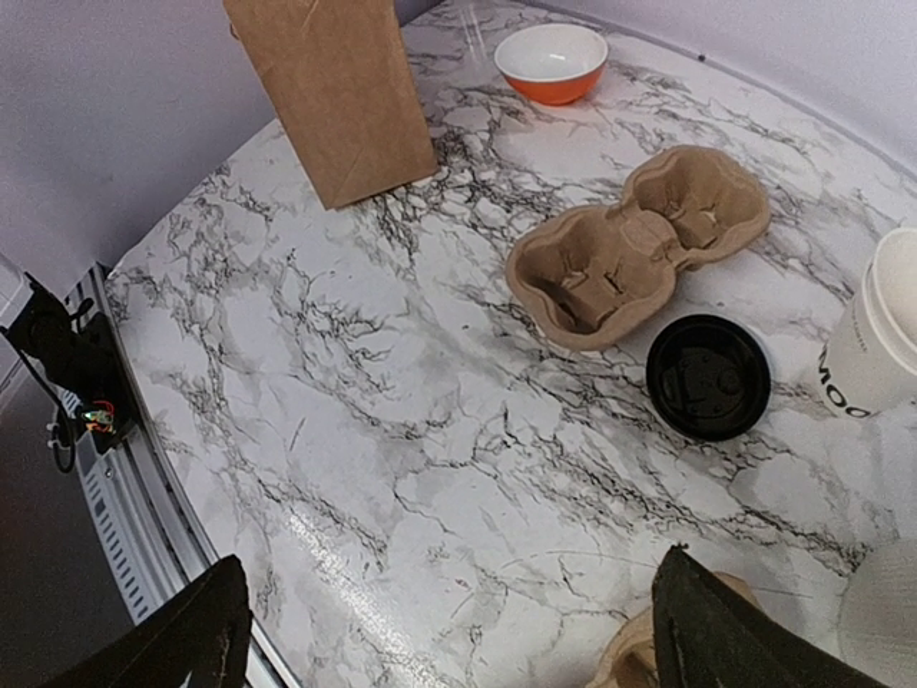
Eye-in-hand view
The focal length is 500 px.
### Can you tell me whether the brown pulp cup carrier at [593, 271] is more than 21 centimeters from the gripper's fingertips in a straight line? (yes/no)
Yes

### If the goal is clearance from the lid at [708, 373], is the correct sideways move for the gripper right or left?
left

